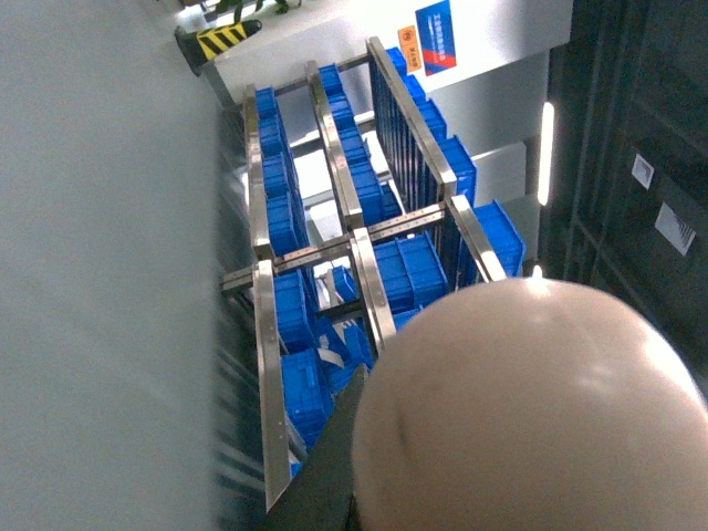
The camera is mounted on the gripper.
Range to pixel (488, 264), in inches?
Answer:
It's about 81.2 in away.
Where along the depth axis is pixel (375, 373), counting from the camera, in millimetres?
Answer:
92 mm or so.
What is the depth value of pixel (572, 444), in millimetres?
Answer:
Estimated at 67 mm.
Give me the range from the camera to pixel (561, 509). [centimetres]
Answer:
The depth is 6.5 cm.
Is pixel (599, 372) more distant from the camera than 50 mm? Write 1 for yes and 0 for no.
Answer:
1
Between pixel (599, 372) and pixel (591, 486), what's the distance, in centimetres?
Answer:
Around 1.7 cm.
